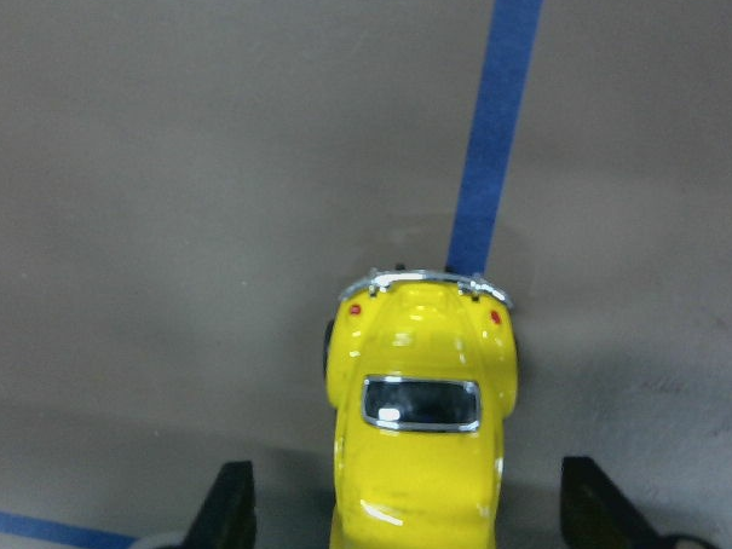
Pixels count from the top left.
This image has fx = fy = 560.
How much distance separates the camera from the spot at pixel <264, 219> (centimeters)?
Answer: ~14.7 cm
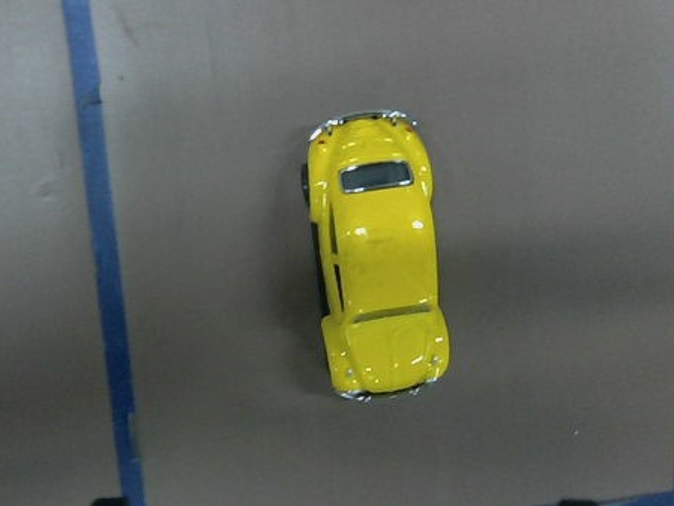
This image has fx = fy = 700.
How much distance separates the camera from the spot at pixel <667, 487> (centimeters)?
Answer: ~31.7 cm
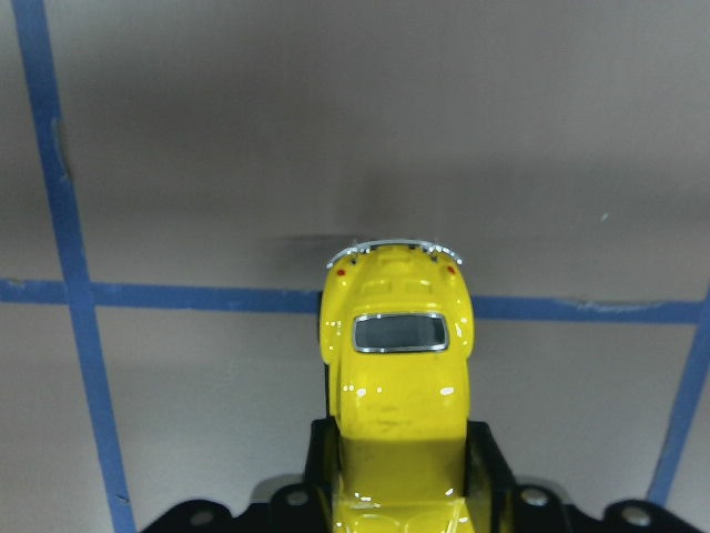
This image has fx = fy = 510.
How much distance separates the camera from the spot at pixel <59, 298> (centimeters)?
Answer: ~19.8 cm
